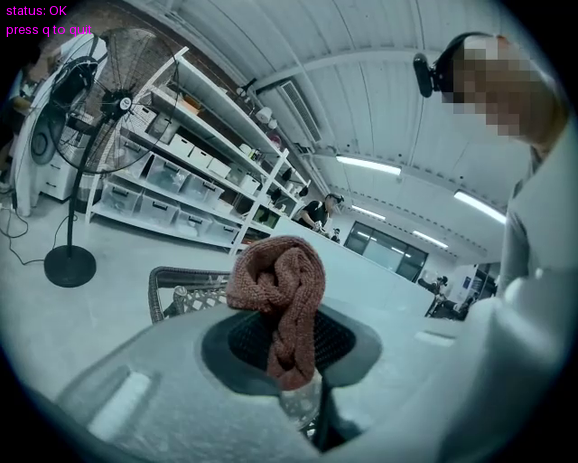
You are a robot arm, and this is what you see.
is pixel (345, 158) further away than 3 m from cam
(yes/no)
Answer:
No.
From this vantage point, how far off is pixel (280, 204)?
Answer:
Roughly 3.00 m.
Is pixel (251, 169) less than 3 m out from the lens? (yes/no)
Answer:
Yes.
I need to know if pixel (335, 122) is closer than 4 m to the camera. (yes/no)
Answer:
Yes.
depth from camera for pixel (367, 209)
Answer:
Roughly 4.58 m.
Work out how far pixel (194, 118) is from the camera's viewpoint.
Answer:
Roughly 1.02 m.
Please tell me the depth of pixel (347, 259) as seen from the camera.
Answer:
Roughly 0.30 m.
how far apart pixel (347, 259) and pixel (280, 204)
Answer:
Roughly 2.78 m.
